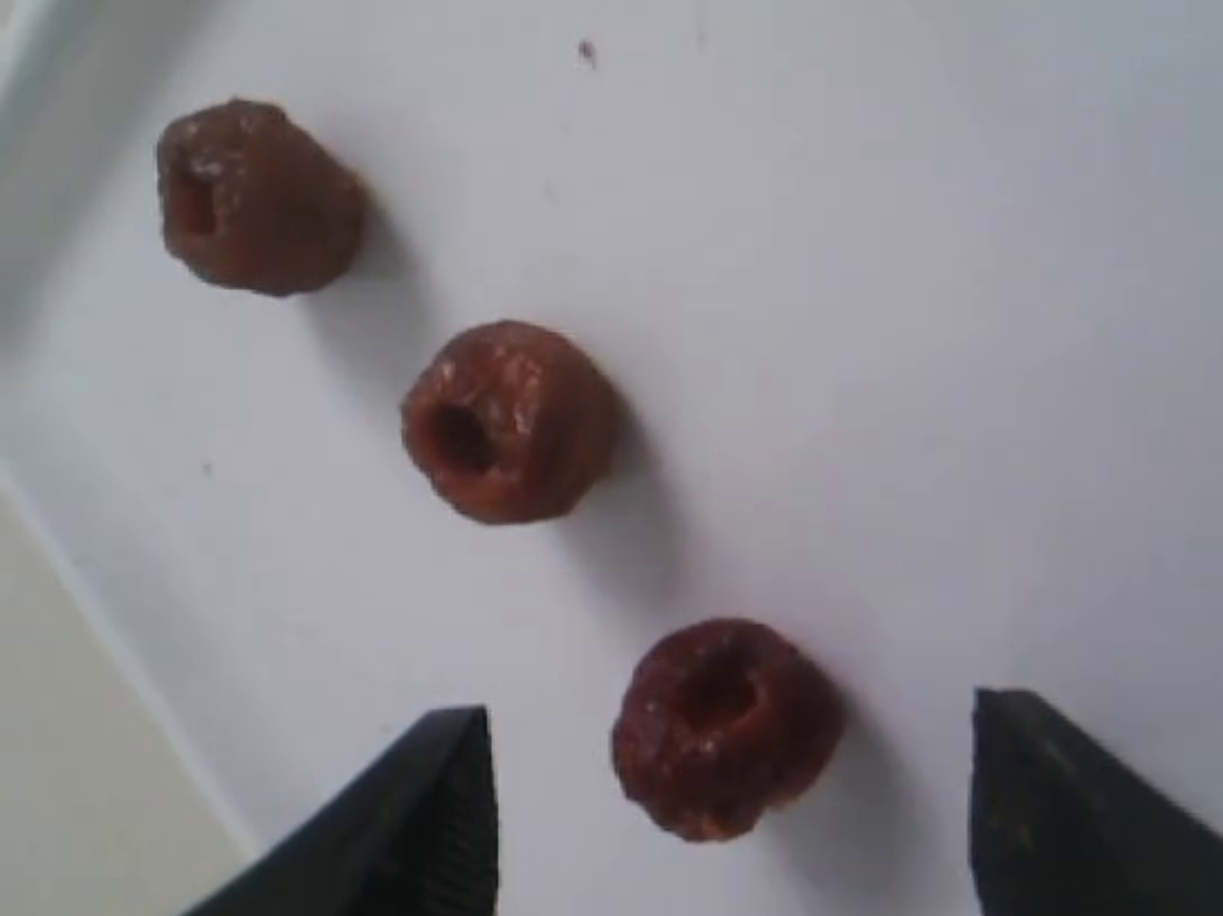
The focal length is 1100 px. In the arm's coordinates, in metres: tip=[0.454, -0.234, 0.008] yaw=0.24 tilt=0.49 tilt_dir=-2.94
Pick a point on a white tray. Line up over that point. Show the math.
White tray: at (1010, 322)
Spot straight below the gripper: (769, 735)
Gap right in the picture ≈ 0.019 m
Gap up in the picture ≈ 0.047 m
Picture right, in the arm's axes = (cos(yaw), sin(yaw)) = (cos(0.24), sin(0.24)) = (0.971, 0.238)
Picture up, in the arm's axes = (-sin(yaw), cos(yaw)) = (-0.238, 0.971)
Move = gap right * picture right + gap up * picture up = 0.019 * (0.971, 0.238) + 0.047 * (-0.238, 0.971) = (0.007, 0.050) m
Goal = tip + move = (0.454, -0.234) + (0.007, 0.050) = (0.461, -0.184) m
Length of the move = sqrt(0.007^2 + 0.050^2) = 0.050 m
Already lined up (within 0.02 m)? 0.050 >= 0.02, so no
